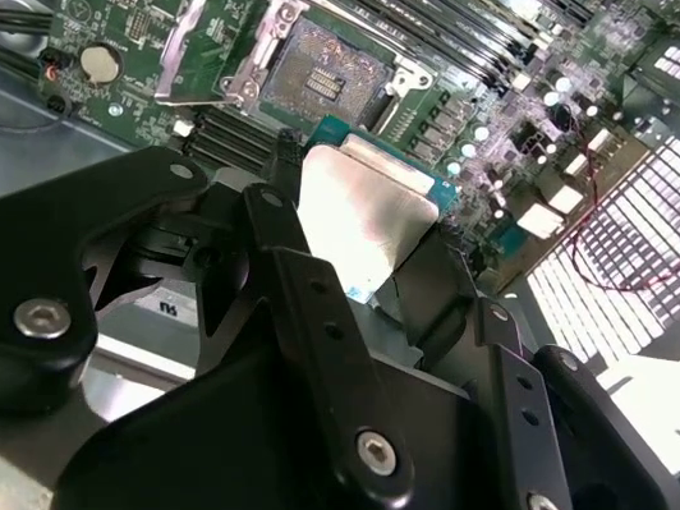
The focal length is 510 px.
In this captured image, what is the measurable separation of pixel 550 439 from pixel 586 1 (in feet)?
0.825

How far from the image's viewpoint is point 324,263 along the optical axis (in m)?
0.092

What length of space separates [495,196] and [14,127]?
282 mm

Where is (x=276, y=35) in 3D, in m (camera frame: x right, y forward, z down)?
(-0.033, 0.260, -0.115)

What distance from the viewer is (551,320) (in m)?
0.287

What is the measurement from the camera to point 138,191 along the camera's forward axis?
0.293 ft

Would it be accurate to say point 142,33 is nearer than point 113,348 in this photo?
No

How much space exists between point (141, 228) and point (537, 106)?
0.261 m

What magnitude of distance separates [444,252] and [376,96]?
167 mm

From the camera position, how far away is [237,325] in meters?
0.094

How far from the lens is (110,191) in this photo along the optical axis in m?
0.086

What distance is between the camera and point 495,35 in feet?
0.864

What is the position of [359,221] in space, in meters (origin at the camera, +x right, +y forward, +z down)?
(0.006, 0.149, -0.010)

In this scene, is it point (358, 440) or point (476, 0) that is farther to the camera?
point (476, 0)

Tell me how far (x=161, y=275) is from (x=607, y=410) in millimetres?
93

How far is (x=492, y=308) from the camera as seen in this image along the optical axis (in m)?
0.122

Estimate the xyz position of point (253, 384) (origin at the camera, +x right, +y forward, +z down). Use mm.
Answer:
(-12, 72, 18)

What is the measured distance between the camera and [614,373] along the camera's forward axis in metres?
0.224

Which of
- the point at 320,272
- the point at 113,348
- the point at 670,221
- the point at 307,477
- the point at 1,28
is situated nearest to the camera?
the point at 307,477

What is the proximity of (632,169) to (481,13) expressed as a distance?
0.117 m

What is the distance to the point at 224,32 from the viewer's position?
0.864ft

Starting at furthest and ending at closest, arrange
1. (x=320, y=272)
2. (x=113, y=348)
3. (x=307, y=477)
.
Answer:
(x=113, y=348)
(x=320, y=272)
(x=307, y=477)
